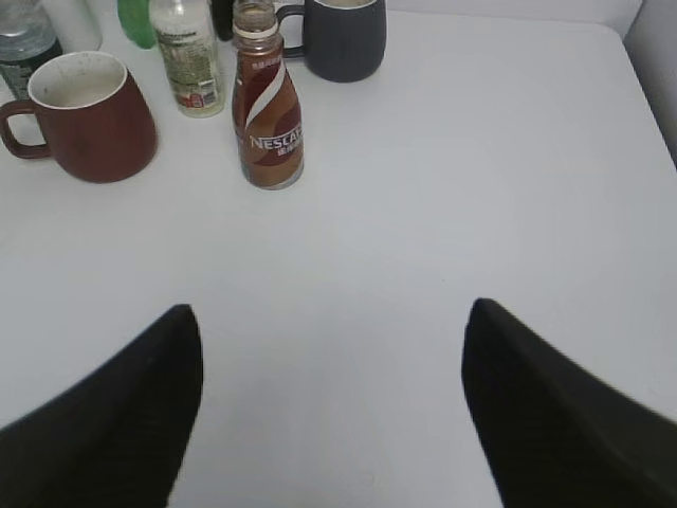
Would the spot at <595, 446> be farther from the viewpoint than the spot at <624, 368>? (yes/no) no
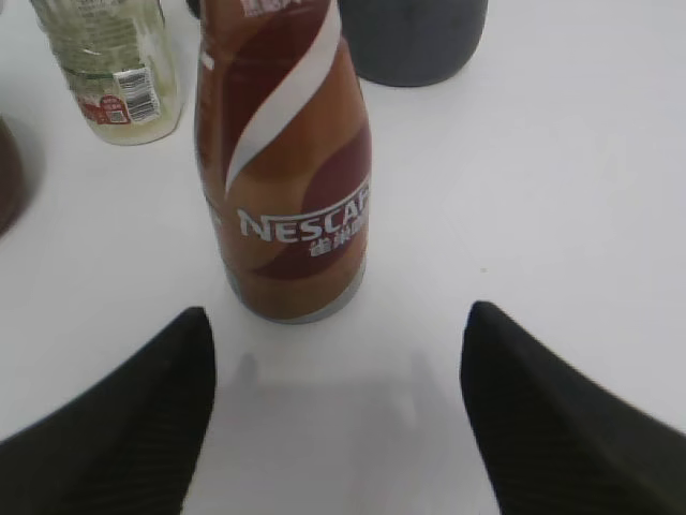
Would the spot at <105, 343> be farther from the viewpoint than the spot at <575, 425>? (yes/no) yes
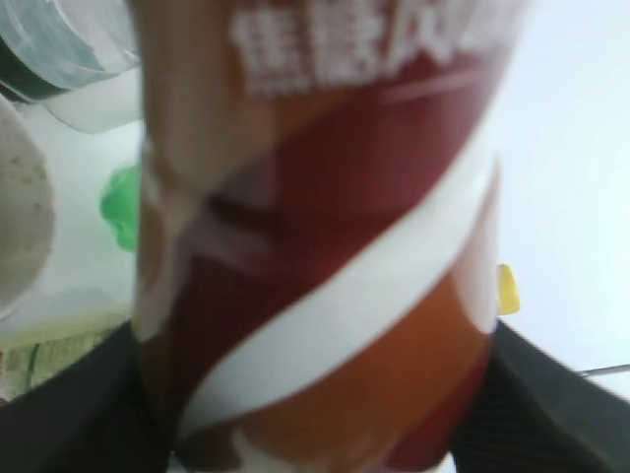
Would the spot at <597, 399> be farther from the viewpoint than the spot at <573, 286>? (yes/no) no
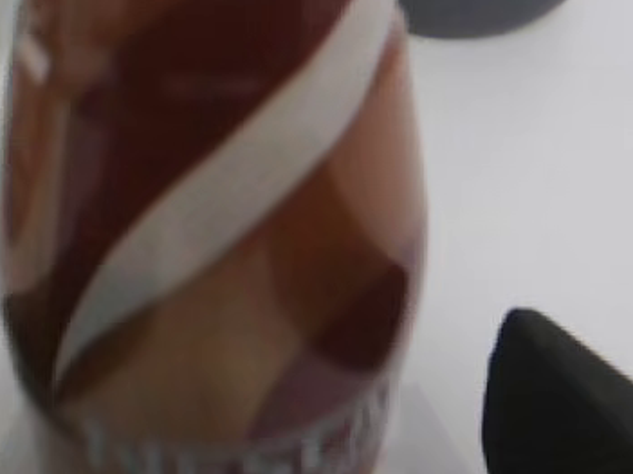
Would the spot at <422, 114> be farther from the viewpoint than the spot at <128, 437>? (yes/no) yes
